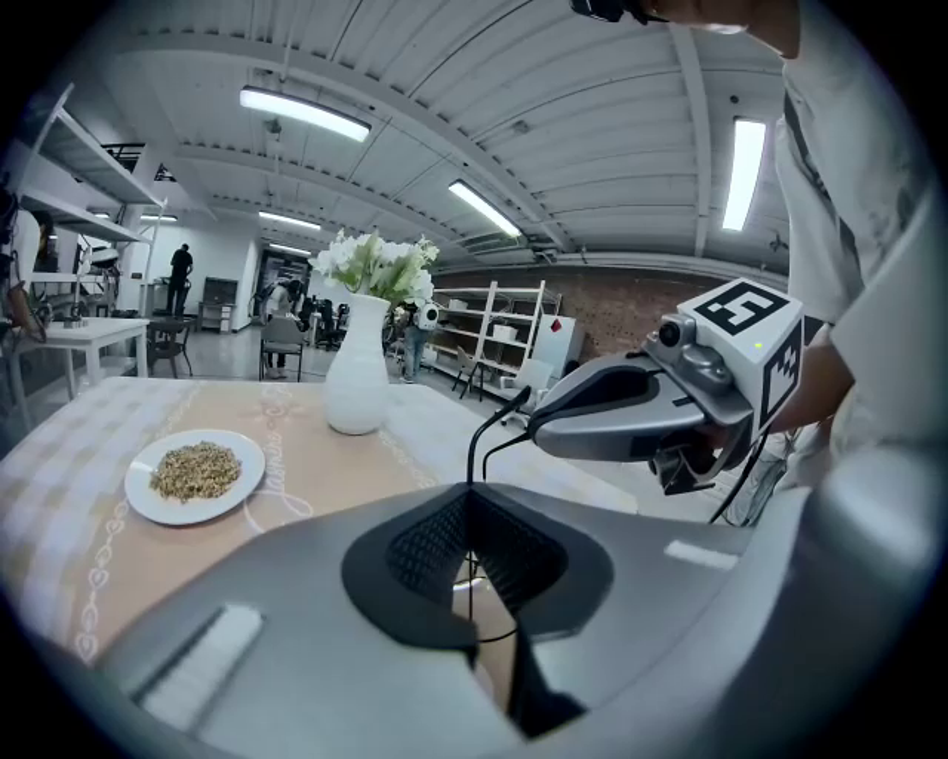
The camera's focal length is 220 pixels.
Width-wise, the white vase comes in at 0.077 meters.
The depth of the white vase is 0.293 meters.
